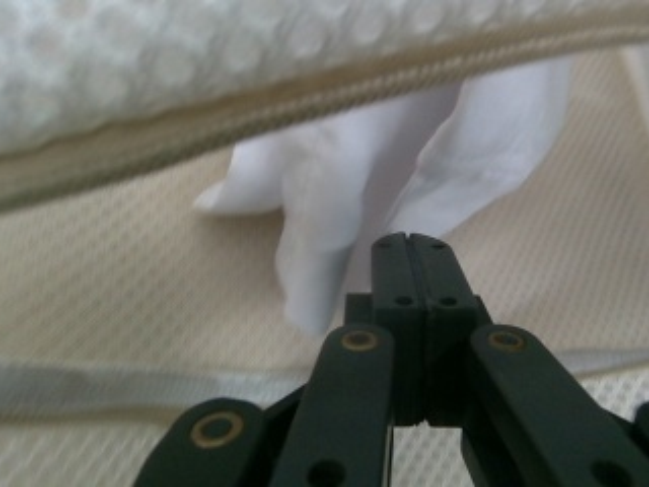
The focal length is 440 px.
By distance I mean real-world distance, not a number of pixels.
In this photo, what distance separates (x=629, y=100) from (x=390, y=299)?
0.650 feet

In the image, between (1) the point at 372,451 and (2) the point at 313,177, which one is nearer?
(1) the point at 372,451

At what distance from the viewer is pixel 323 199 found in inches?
4.12

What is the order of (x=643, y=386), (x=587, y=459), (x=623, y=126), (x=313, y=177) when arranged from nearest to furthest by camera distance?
(x=587, y=459) < (x=313, y=177) < (x=643, y=386) < (x=623, y=126)

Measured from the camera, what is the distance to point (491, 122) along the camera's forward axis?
105mm

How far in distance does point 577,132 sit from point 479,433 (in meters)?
0.168

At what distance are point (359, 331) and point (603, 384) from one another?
0.133m

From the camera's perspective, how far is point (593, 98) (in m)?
0.195

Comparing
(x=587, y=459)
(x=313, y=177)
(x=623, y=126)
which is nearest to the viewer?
(x=587, y=459)

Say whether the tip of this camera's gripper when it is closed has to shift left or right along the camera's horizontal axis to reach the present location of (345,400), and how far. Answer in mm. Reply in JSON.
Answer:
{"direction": "left", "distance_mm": 18}

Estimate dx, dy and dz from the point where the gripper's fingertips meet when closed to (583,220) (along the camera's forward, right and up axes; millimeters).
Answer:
(64, 88, 16)

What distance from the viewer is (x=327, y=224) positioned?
10.7 cm

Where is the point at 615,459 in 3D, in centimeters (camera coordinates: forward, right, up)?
(4.4, 3.1, -2.3)

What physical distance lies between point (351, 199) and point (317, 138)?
1.6cm

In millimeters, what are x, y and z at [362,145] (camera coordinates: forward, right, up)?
(101, 9, 23)

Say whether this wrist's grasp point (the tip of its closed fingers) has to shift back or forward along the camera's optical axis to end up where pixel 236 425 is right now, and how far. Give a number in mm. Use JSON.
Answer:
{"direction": "back", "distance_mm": 54}

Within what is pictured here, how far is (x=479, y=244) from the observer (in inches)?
6.33

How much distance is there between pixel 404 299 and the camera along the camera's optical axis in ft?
0.259

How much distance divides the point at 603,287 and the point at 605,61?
4.44 inches

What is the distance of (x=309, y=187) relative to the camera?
0.351 ft

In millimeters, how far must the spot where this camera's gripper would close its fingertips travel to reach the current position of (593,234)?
112

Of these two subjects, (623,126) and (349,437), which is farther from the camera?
(623,126)

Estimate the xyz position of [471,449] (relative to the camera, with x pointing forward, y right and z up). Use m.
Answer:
(0.070, 0.024, -0.034)

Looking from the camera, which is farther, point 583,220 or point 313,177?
point 583,220

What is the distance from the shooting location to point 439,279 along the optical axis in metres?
0.083

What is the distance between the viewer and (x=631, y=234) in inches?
7.10
